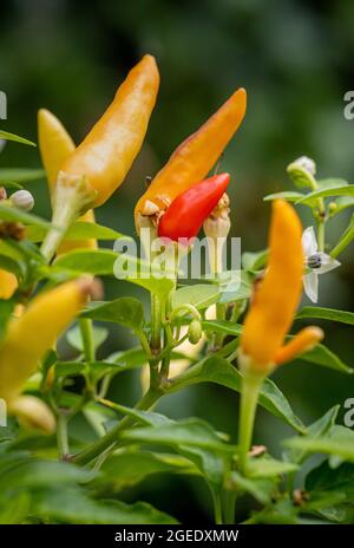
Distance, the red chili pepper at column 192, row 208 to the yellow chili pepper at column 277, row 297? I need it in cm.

7.4

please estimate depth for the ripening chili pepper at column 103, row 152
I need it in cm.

45.7

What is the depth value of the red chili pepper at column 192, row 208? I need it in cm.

45.2

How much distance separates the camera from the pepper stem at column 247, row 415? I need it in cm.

40.1

